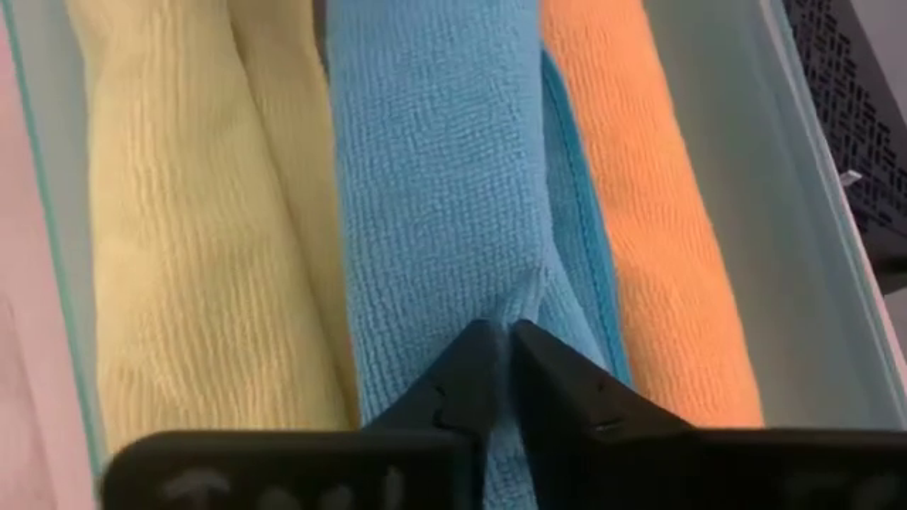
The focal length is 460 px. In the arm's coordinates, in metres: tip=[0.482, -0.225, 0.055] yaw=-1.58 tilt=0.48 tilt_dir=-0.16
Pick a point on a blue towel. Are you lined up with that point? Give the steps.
Blue towel: at (425, 184)
Where the gripper would land: (501, 334)
Offset right in the picture ≈ -0.018 m
Offset up in the picture ≈ 0.035 m
Picture right, in the arm's axes = (cos(yaw), sin(yaw)) = (cos(-1.58), sin(-1.58)) = (-0.009, -1.000)
Picture up, in the arm's axes = (-sin(yaw), cos(yaw)) = (1.000, -0.009)
Move = offset right * picture right + offset up * picture up = -0.018 * (-0.009, -1.000) + 0.035 * (1.000, -0.009) = (0.035, 0.018) m
New position = tip + move = (0.482, -0.225) + (0.035, 0.018) = (0.517, -0.207) m
Length of the move = sqrt(0.035^2 + 0.018^2) = 0.039 m
Lined up (within 0.02 m)? 0.039 >= 0.02, so no
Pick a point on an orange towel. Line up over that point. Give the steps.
Orange towel: at (638, 184)
Where the gripper would land: (501, 334)
Offset right in the picture ≈ 0.045 m
Offset up in the picture ≈ 0.042 m
Picture right, in the arm's axes = (cos(yaw), sin(yaw)) = (cos(-1.58), sin(-1.58)) = (-0.009, -1.000)
Picture up, in the arm's axes = (-sin(yaw), cos(yaw)) = (1.000, -0.009)
Move = offset right * picture right + offset up * picture up = 0.045 * (-0.009, -1.000) + 0.042 * (1.000, -0.009) = (0.042, -0.045) m
New position = tip + move = (0.482, -0.225) + (0.042, -0.045) = (0.524, -0.270) m
Length of the move = sqrt(0.042^2 + (-0.045)^2) = 0.062 m
Lined up to begin with (within 0.02 m)? 0.062 >= 0.02, so no
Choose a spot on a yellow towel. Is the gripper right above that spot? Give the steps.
Yellow towel: at (184, 213)
Where the gripper would land: (501, 334)
Offset right in the picture ≈ -0.071 m
Offset up in the picture ≈ 0.027 m
Picture right, in the arm's axes = (cos(yaw), sin(yaw)) = (cos(-1.58), sin(-1.58)) = (-0.009, -1.000)
Picture up, in the arm's axes = (-sin(yaw), cos(yaw)) = (1.000, -0.009)
Move = offset right * picture right + offset up * picture up = -0.071 * (-0.009, -1.000) + 0.027 * (1.000, -0.009) = (0.028, 0.071) m
New position = tip + move = (0.482, -0.225) + (0.028, 0.071) = (0.510, -0.154) m
Length of the move = sqrt(0.028^2 + 0.071^2) = 0.076 m
Lined up (within 0.02 m)? 0.076 >= 0.02, so no
